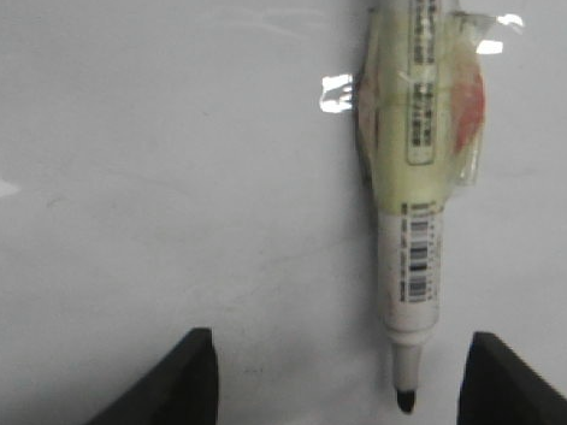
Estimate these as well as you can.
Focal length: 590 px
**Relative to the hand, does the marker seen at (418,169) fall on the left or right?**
right

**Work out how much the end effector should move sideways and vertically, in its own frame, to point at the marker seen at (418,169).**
right: 0.017 m, then up: 0.035 m

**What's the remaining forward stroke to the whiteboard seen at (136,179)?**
around 0.041 m

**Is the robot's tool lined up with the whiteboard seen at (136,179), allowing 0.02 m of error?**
no

